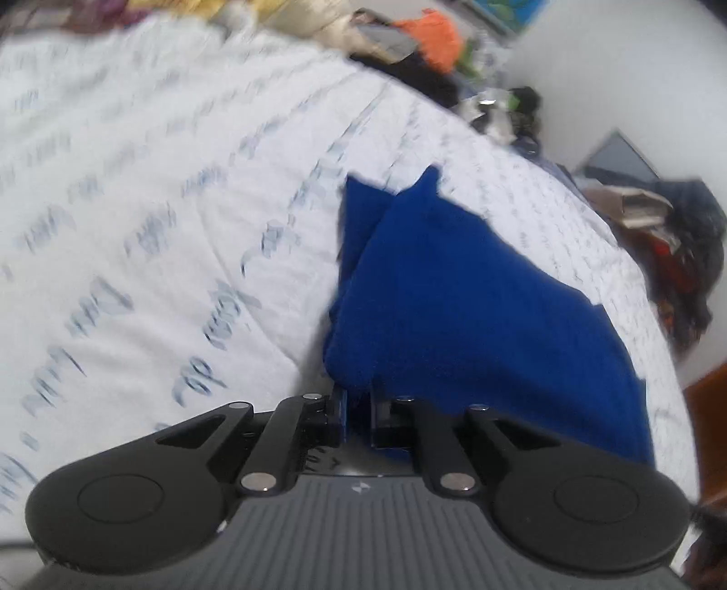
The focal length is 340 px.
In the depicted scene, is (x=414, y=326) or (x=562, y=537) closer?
(x=562, y=537)

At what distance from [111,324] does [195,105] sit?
237mm

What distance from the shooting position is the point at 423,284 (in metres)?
0.22

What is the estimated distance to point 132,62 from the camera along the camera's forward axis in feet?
0.80

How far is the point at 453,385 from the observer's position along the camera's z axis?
184mm

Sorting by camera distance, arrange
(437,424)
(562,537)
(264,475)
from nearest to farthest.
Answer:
(562,537), (264,475), (437,424)

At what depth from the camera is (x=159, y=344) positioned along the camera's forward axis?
0.14 metres

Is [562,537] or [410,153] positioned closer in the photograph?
[562,537]

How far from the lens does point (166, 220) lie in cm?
17.6

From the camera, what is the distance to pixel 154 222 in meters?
0.17

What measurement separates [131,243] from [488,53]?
264.3 cm

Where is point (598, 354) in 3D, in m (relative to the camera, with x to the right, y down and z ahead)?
(0.271, 0.057, 0.306)

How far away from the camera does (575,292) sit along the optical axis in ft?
1.22

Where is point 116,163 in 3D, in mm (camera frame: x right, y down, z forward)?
(-171, -100, 177)

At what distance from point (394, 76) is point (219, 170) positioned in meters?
0.60

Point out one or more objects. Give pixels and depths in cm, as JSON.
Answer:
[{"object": "blue garment", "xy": [477, 309], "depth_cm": 24.1}]

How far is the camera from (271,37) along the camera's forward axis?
17.54 inches

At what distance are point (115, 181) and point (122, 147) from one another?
0.04 m
